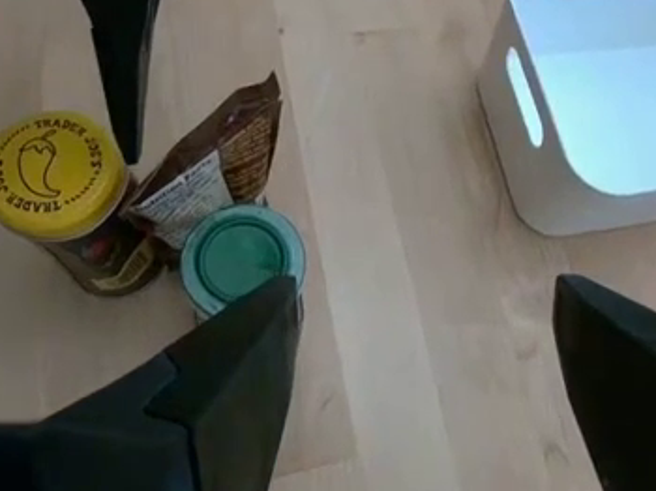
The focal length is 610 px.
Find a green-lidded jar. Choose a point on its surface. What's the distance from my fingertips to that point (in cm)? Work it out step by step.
Where the fingertips would meet: at (426, 298), depth ≈ 10.9 cm
Green-lidded jar: at (244, 248), depth ≈ 21.8 cm
Forward = object depth − fingertip depth = 21.8 − 10.9 = 10.9 cm
Right of the fingertips ≈ -5.4 cm
Down from the fingertips ≈ 0.1 cm
Straight-line distance = √(forward² + right² + down²) = √(10.9² + (-5.4)² + 0.1²) = 12.2 cm
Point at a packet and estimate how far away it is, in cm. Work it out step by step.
Position in the image: (207, 177)
Opposite edges: (152, 229), (280, 114)
Size in pixels = √((280 − 152)² + (229 − 114)²) = 172 px
Real size ≈ 6.9 cm
Distance = focal length × real size / size in pixels = 610 × 6.9 / 172 = 24.5 cm
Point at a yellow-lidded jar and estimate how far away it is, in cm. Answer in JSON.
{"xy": [57, 184], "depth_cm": 21.6}
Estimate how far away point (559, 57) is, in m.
0.40
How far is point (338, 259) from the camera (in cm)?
33.3
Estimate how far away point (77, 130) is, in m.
0.23
